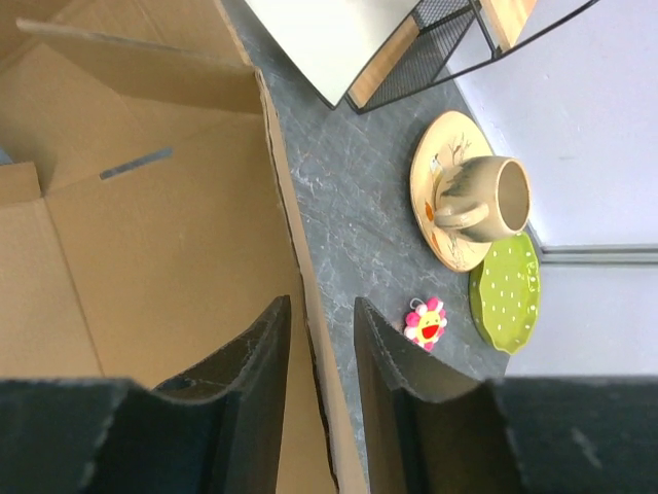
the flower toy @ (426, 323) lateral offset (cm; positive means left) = -11.9
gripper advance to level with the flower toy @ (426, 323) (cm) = 15.6
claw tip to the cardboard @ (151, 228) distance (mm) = 112
